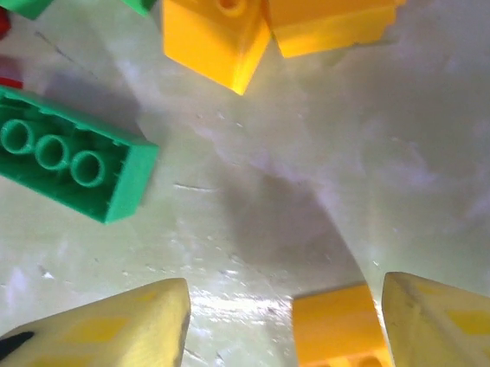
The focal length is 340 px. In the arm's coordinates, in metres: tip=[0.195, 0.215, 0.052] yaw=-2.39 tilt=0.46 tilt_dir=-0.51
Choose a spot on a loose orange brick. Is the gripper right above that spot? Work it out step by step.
Loose orange brick: at (338, 328)
Where the gripper would land: (301, 250)
Gap right in the picture ≈ 0.015 m
Gap up in the picture ≈ -0.025 m
Picture right, in the arm's axes = (cos(yaw), sin(yaw)) = (cos(-2.39), sin(-2.39)) = (-0.731, -0.683)
Picture up, in the arm's axes = (-sin(yaw), cos(yaw)) = (0.683, -0.731)
Move = gap right × picture right + gap up × picture up = 0.015 × (-0.731, -0.683) + (-0.025) × (0.683, -0.731) = (-0.028, 0.008) m
New position = tip + move = (0.195, 0.215) + (-0.028, 0.008) = (0.167, 0.223) m
Distance to move = √((-0.028)² + 0.008²) = 0.029 m
Lined up (within 0.02 m)? 0.029 ≥ 0.02, so no
